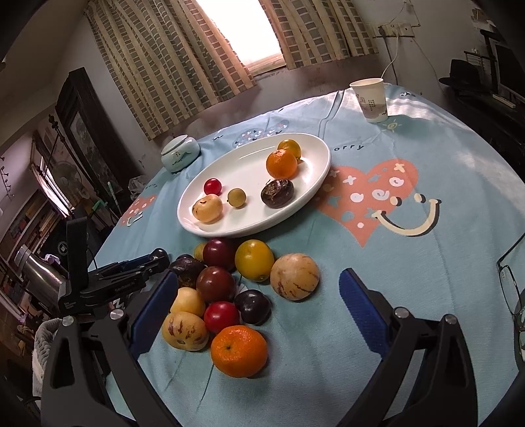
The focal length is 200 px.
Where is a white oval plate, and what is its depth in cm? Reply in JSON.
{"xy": [241, 168], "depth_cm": 39.1}
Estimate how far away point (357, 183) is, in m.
0.23
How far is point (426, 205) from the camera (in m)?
0.16
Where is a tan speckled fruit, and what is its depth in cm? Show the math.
Location: (294, 276)
Edges: (284, 297), (305, 254)
Apparent size = √((305 - 284)² + (297 - 254)²) = 48 px
True size ≈ 3.9 cm
Depth = focal length × true size / apparent size = 200 × 3.9 / 48 = 16.2 cm
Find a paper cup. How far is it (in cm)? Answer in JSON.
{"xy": [369, 91], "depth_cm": 28.3}
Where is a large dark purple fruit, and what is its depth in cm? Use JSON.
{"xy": [254, 306], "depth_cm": 15.7}
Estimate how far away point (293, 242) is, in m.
0.21
